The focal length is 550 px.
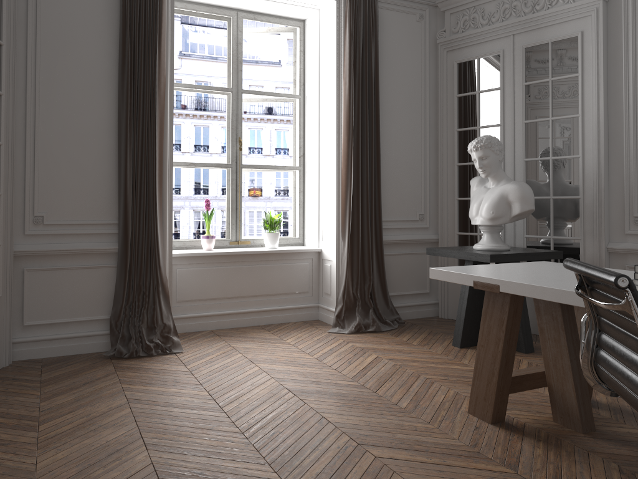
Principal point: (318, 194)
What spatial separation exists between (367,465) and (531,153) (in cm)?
332

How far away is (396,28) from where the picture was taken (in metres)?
5.40

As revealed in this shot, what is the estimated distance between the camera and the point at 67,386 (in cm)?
334

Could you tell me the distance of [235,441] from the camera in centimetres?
255

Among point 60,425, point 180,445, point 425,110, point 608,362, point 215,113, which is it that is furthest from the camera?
point 215,113

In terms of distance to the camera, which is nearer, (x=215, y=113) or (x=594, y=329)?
(x=594, y=329)

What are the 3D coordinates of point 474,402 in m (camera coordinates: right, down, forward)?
(0.81, 1.08, 2.87)

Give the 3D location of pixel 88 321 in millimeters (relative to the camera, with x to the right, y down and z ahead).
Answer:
(-1730, 949, 4127)

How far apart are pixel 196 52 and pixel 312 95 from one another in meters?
3.30

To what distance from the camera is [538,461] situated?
2.37 metres

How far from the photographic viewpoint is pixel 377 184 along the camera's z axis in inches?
201

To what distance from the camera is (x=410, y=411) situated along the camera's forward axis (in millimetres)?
2932

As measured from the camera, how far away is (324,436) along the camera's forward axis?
2613mm

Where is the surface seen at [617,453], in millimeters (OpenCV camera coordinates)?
(1325, 1145, 2443)

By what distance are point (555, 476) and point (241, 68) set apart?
4.30 m

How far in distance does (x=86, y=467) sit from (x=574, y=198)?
392 cm

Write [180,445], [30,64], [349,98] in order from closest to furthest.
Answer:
[180,445], [30,64], [349,98]

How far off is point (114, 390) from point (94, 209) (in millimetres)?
1457

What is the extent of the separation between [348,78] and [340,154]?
0.69 meters

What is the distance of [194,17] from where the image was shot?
8.10m

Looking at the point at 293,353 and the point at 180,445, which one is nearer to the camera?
the point at 180,445

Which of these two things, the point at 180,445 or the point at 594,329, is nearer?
the point at 594,329

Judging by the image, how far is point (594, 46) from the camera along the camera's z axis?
14.4 ft
